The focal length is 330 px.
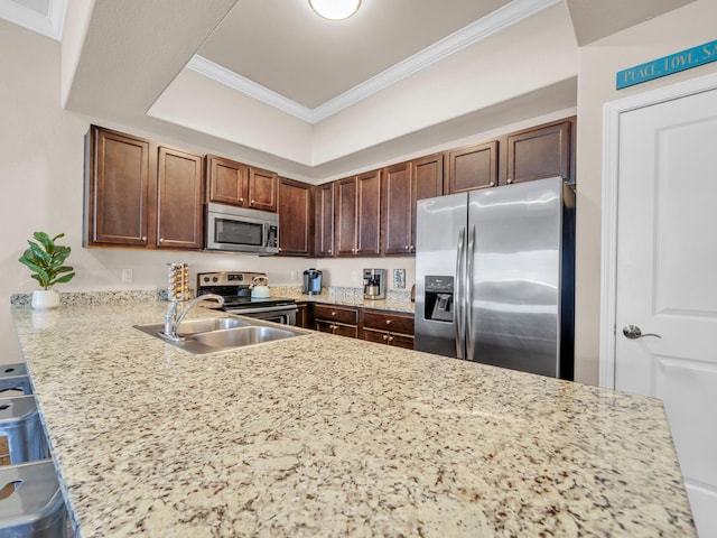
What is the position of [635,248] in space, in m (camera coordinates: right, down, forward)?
(1.40, -0.10, 1.67)

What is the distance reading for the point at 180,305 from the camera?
2.65 metres

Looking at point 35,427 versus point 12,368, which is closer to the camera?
point 35,427

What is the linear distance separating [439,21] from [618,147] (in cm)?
159

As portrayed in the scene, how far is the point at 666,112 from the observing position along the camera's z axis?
63.4 inches

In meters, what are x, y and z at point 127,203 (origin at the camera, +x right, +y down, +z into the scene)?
(-1.82, -0.52, 2.61)

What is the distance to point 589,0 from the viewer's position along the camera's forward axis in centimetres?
155

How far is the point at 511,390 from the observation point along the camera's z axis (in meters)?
0.82

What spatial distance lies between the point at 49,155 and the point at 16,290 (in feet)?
3.41

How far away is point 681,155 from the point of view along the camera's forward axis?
5.15ft

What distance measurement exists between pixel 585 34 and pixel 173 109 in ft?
9.83

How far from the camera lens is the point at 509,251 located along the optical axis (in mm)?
2002

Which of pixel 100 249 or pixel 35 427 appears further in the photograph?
pixel 100 249

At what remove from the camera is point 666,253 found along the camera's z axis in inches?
63.1

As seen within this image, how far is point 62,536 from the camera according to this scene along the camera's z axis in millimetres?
687

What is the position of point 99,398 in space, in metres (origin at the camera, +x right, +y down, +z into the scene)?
(-0.58, 0.29, 0.73)

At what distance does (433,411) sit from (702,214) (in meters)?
1.75

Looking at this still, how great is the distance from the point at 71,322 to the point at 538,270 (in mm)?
2578

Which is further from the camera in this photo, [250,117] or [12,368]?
[250,117]

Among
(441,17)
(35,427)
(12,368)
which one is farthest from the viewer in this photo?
(441,17)

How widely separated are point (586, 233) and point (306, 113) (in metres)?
3.15

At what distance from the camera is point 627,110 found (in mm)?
1704

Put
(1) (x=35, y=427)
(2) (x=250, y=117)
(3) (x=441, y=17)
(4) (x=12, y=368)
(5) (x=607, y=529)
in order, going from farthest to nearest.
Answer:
(2) (x=250, y=117) > (3) (x=441, y=17) > (4) (x=12, y=368) > (1) (x=35, y=427) > (5) (x=607, y=529)
